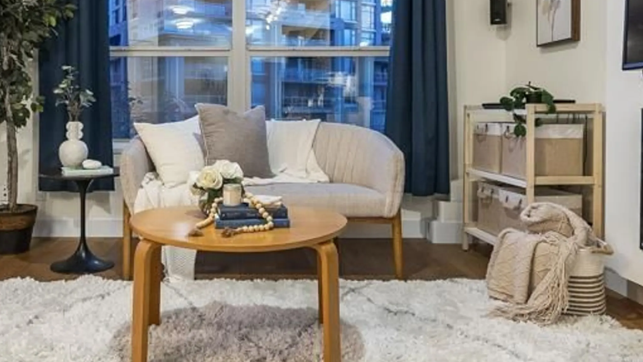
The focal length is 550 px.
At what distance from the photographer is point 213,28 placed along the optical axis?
11.6ft

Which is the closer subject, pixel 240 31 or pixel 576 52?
pixel 576 52

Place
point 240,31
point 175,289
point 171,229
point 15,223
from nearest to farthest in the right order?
point 171,229, point 175,289, point 15,223, point 240,31

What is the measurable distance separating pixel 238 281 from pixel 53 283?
0.85 metres

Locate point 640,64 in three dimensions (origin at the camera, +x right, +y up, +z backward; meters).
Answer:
(1.21, 0.47, -2.34)

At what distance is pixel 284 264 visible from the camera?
2.99 metres

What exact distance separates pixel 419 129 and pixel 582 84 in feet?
2.94

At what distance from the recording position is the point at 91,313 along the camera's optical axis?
2.06 m

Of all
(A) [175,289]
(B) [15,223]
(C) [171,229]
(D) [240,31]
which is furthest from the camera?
(D) [240,31]

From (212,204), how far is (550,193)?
1.90m

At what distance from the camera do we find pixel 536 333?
2.19 m

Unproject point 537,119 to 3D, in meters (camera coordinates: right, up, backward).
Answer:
(1.03, 0.32, -2.89)

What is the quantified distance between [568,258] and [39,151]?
2.83 m

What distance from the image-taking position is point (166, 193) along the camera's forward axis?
8.36 feet

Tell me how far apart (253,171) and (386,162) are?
706 millimetres

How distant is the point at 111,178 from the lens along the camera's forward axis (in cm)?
325

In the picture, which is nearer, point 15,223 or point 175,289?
point 175,289

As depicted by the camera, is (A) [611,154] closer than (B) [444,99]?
Yes

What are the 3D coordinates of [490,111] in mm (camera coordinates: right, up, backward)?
(1014, 447, -3594)

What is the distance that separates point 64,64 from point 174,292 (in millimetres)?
1690

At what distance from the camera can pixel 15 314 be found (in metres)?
2.01

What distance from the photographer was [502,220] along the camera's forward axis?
3.14 metres

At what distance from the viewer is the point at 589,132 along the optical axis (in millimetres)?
2903
